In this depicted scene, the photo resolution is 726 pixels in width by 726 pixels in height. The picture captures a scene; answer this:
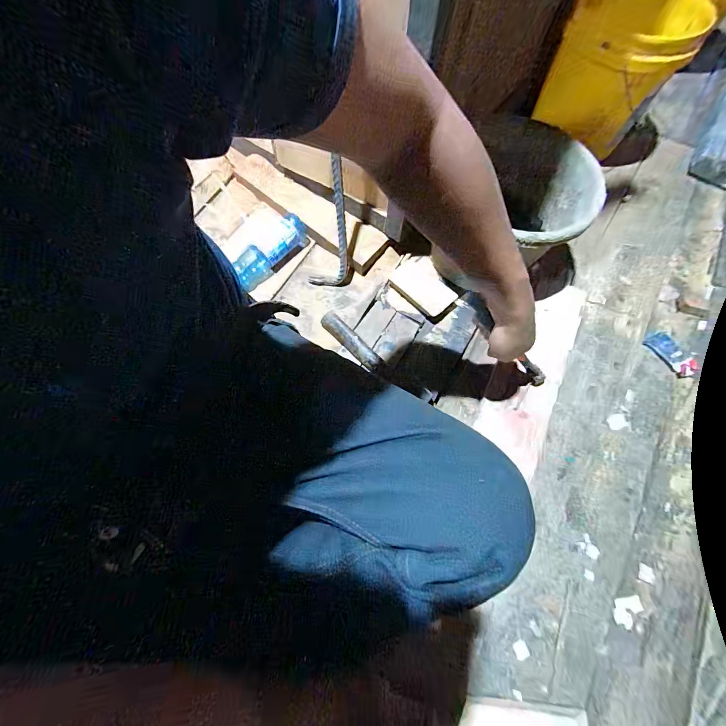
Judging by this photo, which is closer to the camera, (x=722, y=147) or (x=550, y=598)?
(x=550, y=598)

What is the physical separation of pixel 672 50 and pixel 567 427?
71.0cm

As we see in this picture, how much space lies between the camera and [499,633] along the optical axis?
48.0cm

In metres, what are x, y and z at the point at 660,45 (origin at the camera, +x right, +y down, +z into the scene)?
(0.541, -0.577, 0.608)

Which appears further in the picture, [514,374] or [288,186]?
[288,186]

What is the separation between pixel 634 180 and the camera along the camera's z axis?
81.2cm

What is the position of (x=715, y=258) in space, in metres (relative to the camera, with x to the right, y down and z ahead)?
(0.763, -0.226, 0.723)

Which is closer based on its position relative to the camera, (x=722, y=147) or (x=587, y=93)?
(x=587, y=93)

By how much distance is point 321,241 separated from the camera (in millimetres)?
727

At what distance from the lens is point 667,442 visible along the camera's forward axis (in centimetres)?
58.0

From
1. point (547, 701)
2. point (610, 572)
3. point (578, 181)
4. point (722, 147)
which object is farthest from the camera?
point (722, 147)

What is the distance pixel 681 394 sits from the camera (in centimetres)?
61.6

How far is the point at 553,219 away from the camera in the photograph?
0.630 meters

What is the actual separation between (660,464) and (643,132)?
0.840 m

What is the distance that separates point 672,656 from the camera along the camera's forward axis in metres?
0.471

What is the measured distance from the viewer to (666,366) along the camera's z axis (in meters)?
0.630

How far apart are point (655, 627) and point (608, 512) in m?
0.155

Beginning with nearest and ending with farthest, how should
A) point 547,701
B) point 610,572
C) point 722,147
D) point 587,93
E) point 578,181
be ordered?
point 547,701 → point 610,572 → point 578,181 → point 587,93 → point 722,147

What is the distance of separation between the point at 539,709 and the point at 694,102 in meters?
1.429

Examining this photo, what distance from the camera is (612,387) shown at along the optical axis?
2.018 feet

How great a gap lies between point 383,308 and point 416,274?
0.101 meters

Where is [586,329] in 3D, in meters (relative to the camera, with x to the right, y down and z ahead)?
(0.437, -0.066, 0.654)

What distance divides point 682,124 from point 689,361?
0.693 m
